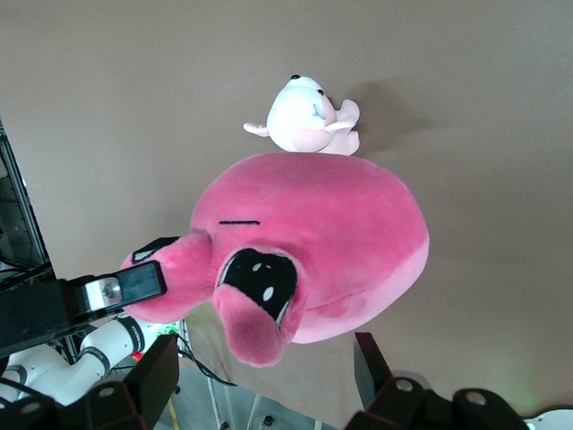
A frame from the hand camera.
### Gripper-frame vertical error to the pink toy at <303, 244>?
up 37 millimeters

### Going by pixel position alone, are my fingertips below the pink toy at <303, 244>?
yep

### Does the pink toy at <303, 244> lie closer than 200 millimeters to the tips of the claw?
yep

